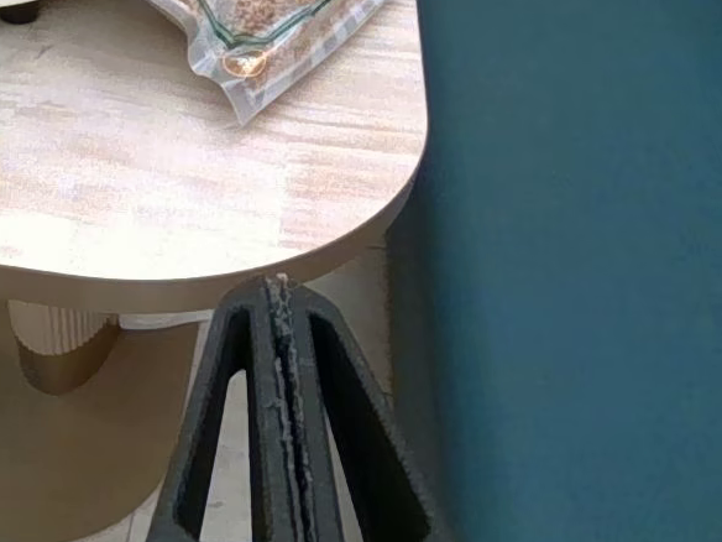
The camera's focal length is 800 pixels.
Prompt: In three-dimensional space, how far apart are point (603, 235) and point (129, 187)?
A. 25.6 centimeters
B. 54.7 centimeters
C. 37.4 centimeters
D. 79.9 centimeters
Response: B

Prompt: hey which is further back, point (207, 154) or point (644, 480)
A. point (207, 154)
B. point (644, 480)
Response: B

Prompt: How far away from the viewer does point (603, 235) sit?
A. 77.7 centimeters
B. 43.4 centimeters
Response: A

